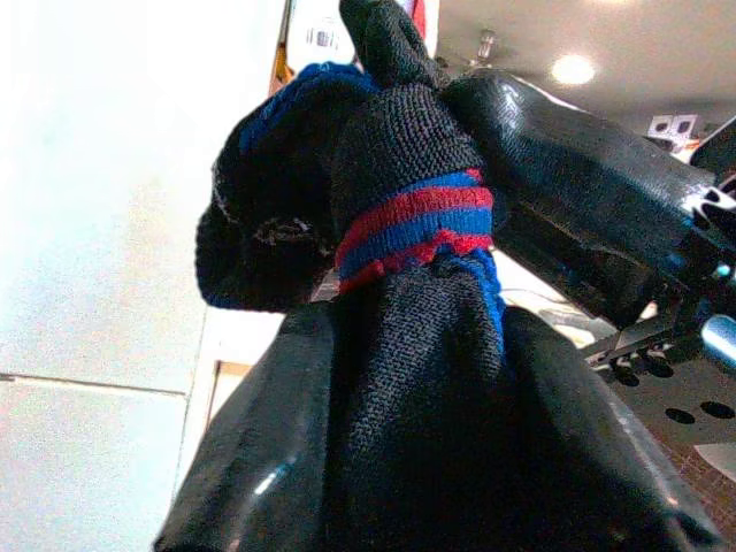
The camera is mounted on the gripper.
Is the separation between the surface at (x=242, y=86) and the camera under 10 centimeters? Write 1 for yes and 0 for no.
0
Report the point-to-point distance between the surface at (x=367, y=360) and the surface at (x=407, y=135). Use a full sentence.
The direct distance between the surface at (x=367, y=360) and the surface at (x=407, y=135) works out to 4.2 centimeters.
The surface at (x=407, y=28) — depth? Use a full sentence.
The camera is separated from the surface at (x=407, y=28) by 9.7 centimeters.
